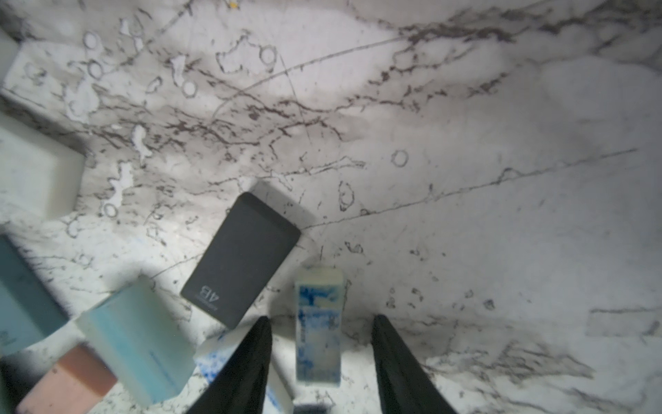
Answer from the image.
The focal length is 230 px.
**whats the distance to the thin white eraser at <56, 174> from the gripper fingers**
around 4.3 inches

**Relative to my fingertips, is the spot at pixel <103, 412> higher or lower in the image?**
lower

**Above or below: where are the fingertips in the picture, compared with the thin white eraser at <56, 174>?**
below

